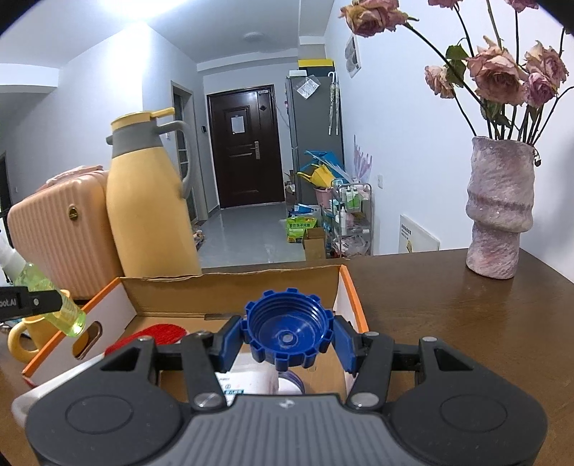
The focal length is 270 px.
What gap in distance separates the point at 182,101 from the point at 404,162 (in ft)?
11.568

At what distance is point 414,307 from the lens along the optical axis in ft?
1.108

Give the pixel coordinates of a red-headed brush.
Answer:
[151, 331]

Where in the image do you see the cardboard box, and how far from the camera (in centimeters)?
(233, 292), 34.2 centimeters

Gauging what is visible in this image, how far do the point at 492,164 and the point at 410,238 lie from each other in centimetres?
95.9

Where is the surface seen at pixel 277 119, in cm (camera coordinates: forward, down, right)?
(392.9, -225.0, -16.9)

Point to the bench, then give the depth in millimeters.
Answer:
[448,315], 307 millimeters

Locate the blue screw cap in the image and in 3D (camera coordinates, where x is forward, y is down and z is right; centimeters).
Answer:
(287, 331), at (15.4, 4.4, 0.0)

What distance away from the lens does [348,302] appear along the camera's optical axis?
26.7 cm

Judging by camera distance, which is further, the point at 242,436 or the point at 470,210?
the point at 470,210

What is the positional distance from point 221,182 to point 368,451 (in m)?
4.655

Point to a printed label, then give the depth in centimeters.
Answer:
(251, 385), 17.1 centimeters

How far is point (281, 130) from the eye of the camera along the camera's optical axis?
399.0 cm

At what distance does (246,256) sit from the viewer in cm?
258.7

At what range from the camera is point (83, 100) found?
1914 millimetres

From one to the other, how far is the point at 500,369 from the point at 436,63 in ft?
3.416

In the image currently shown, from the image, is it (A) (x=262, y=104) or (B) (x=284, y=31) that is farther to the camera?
(A) (x=262, y=104)

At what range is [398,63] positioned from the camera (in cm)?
99.2

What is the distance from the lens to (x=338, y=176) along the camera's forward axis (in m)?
2.260

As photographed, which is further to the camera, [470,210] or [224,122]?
[224,122]

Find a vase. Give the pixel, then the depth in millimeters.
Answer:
(499, 208), 318 millimeters

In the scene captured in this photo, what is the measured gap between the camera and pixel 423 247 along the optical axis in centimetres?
108.2

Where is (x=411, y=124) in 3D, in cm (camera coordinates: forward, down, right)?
(105.6, -63.2, 58.7)
